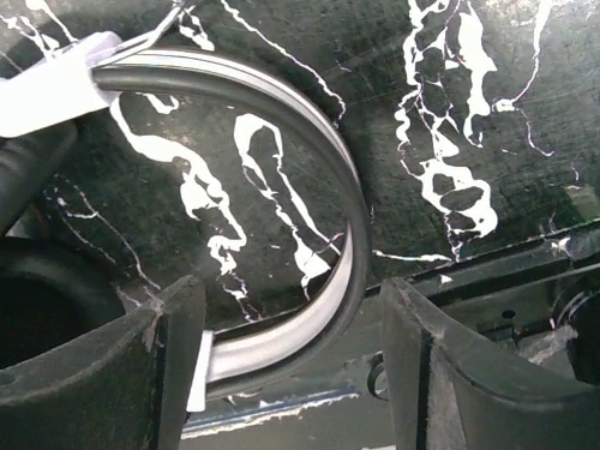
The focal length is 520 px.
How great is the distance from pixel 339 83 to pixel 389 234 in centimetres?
7.3

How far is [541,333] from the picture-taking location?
0.247 m

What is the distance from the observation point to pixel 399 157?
0.690 ft

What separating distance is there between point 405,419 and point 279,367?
0.499 ft

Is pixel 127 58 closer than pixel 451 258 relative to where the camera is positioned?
Yes

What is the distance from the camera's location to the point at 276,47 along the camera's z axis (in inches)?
7.59

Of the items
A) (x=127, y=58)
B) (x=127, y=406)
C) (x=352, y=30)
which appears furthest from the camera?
(x=352, y=30)

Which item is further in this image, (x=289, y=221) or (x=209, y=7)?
(x=289, y=221)

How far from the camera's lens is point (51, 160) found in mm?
183

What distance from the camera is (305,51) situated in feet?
0.629

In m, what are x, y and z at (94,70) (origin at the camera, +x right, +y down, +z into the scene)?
(-0.061, -0.046, 0.156)

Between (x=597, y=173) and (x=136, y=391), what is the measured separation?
187mm

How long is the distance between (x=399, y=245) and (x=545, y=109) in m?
0.083

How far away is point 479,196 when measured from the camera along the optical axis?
0.214m

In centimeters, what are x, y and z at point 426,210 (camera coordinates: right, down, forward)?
(5.4, -0.6, 22.2)

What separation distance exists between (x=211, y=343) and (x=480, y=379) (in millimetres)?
212

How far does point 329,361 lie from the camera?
291 mm

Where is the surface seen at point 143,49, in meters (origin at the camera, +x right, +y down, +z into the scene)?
(-0.049, -0.055, 0.166)

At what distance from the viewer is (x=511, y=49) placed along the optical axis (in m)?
0.178

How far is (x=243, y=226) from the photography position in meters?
0.244

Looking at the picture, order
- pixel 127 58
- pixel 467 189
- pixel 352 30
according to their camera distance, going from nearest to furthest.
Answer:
pixel 127 58, pixel 352 30, pixel 467 189

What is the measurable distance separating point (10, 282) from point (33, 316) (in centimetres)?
1.9

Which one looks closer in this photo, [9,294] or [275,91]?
[275,91]
